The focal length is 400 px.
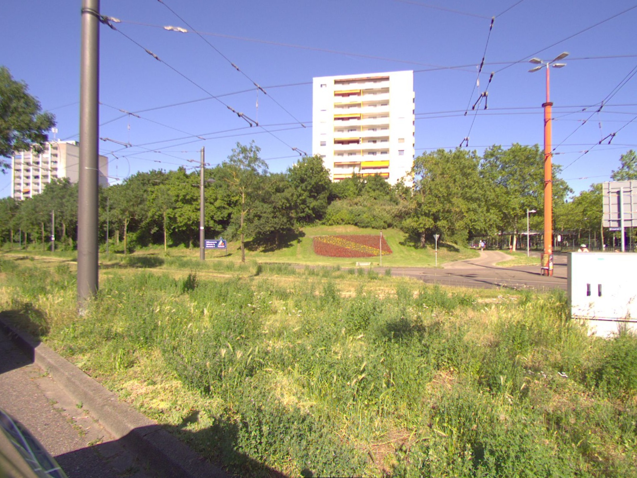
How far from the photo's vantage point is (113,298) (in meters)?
8.08

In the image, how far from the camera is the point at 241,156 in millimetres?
25417

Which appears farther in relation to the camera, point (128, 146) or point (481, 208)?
point (481, 208)

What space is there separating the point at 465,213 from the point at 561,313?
40.3m

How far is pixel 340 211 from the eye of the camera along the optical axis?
54462mm

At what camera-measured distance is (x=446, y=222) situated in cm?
4591

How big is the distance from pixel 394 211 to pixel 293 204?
1473 cm

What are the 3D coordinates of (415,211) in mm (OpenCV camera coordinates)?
(11453, -3114, 46240)

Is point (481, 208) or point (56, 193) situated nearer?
point (56, 193)

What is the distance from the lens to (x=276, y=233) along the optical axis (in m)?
47.3

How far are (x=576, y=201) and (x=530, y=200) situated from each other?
1645 centimetres

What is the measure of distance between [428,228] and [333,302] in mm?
36574

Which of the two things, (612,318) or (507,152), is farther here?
(507,152)

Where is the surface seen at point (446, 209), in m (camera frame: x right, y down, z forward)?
(14.65, -3.22, 44.62)

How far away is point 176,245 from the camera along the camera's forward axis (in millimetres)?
61473

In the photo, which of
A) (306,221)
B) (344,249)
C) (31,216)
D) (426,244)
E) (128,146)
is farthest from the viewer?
(31,216)

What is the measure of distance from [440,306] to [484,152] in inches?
2928

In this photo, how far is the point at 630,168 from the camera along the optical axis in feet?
168

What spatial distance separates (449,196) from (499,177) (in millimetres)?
31663

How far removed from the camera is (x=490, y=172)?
2793 inches

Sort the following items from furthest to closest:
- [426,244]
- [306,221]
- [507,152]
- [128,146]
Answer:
1. [507,152]
2. [306,221]
3. [426,244]
4. [128,146]

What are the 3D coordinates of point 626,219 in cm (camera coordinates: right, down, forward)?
(2243, -136, 2804)

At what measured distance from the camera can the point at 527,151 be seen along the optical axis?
2647 inches
